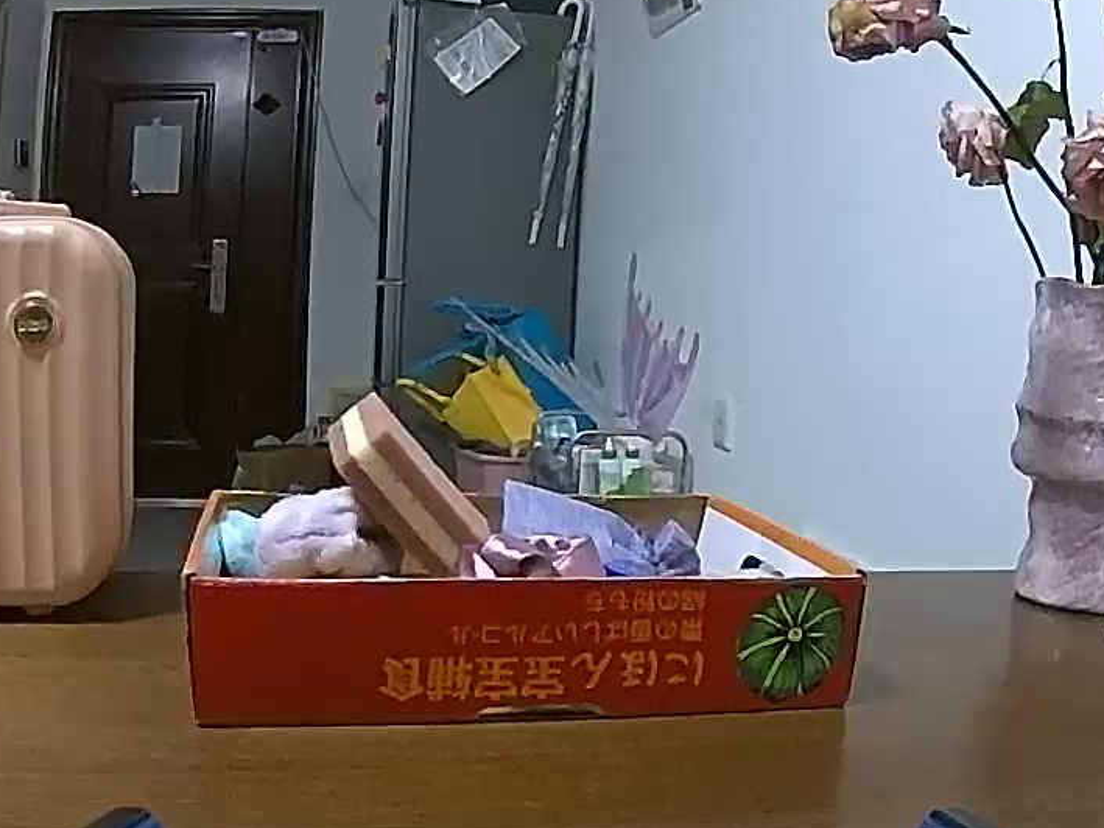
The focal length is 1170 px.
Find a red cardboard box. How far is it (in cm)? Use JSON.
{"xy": [277, 654], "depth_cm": 50.5}
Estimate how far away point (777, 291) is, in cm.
190.1
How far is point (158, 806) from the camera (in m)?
0.425
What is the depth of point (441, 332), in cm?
315.4
